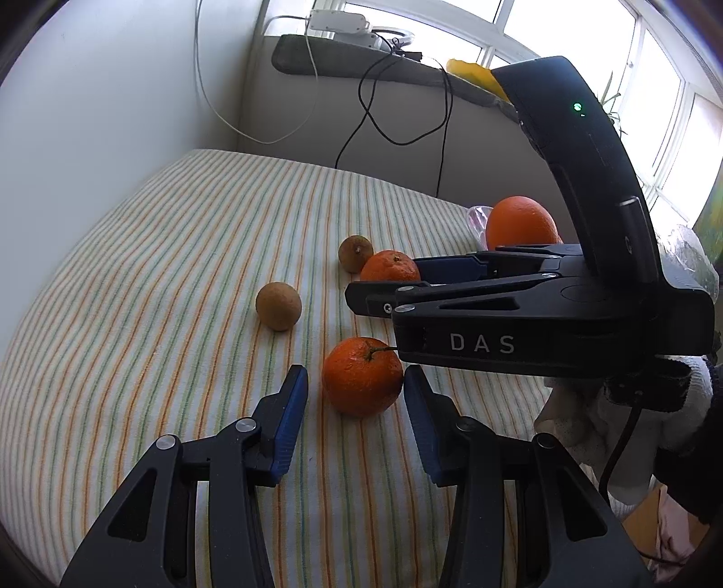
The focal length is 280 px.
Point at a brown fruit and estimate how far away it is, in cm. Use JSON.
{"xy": [277, 301], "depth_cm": 13.9}
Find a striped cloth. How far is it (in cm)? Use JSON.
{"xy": [144, 339], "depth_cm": 11.7}
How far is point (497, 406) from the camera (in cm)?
14.4
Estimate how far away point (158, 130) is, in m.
0.21
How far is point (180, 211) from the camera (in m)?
0.20
